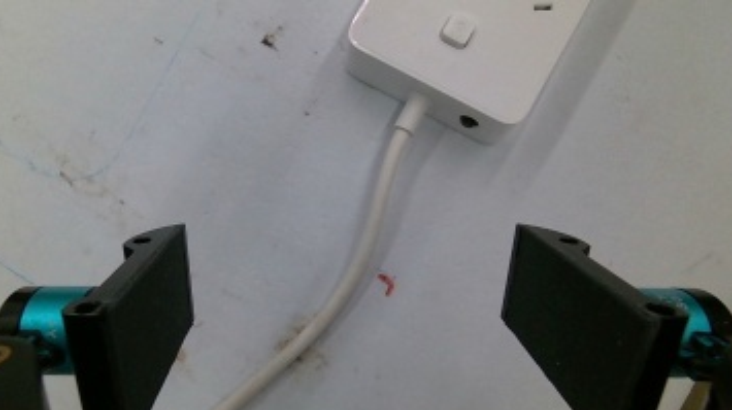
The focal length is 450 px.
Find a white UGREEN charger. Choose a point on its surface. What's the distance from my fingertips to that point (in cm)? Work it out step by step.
Where the fingertips would meet: at (347, 277), depth ≈ 11.4 cm
White UGREEN charger: at (469, 52), depth ≈ 19.3 cm
Forward = object depth − fingertip depth = 19.3 − 11.4 = 7.9 cm
Right of the fingertips ≈ 6.0 cm
Down from the fingertips ≈ -9.2 cm
Distance = √(forward² + right² + down²) = √(7.9² + 6.0² + (-9.2)²) = 13.5 cm
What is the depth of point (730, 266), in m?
0.208
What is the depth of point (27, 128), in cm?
23.9
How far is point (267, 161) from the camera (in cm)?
22.7
